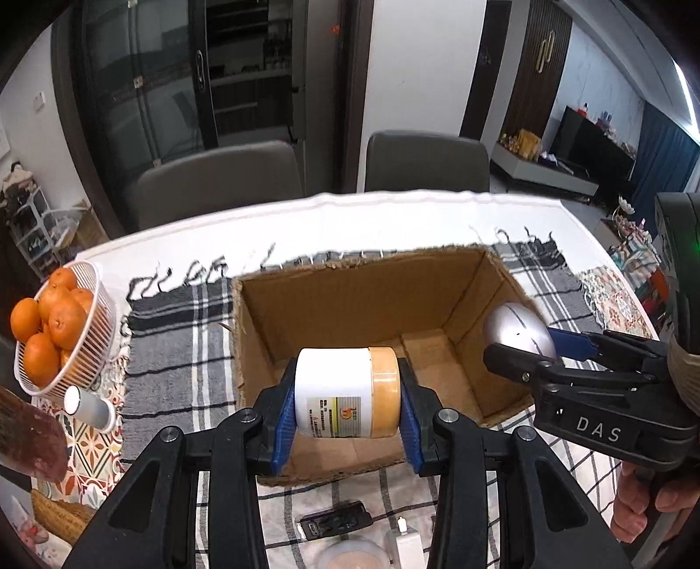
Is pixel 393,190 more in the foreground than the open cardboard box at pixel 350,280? no
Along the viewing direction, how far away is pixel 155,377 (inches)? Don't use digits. eleven inches
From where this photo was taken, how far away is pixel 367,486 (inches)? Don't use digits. nine inches
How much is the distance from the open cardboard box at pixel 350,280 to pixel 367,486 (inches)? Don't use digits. eight inches
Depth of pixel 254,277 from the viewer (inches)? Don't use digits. eight inches
